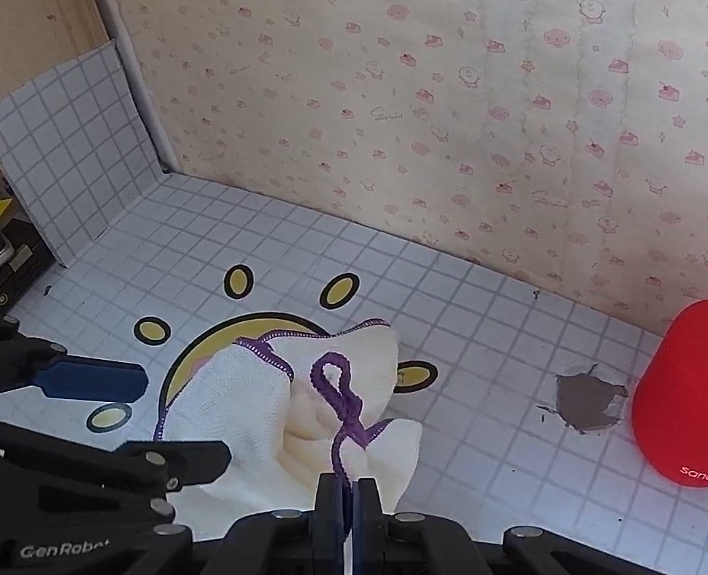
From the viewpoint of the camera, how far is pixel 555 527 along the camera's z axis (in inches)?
9.48

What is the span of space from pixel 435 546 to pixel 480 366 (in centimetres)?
24.1

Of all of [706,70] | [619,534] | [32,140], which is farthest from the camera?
[32,140]

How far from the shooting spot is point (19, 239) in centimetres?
40.6

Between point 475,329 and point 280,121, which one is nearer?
point 475,329

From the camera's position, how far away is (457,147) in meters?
0.313

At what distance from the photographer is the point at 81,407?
32.4cm

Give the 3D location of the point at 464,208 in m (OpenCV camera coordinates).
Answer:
(0.071, -0.052, 0.346)

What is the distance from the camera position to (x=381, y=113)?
0.327 metres

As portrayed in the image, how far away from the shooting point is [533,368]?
0.308m

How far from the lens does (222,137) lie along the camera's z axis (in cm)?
42.2

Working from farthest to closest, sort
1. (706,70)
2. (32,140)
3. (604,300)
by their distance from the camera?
(32,140), (604,300), (706,70)

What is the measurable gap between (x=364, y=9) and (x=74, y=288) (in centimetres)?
31.0

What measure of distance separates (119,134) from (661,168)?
414 mm

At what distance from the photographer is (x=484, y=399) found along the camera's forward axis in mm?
298

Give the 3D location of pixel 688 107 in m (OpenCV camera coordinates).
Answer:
(0.152, -0.088, 0.206)

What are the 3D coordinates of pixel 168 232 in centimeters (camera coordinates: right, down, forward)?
(-15.5, -4.9, 43.6)

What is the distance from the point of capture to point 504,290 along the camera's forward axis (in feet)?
1.151

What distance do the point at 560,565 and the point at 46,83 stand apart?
44.3 cm

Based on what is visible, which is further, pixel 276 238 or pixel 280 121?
pixel 276 238

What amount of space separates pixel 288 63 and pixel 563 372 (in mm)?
257

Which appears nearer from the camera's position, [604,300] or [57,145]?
[604,300]

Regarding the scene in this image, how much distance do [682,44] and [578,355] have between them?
19.3 cm
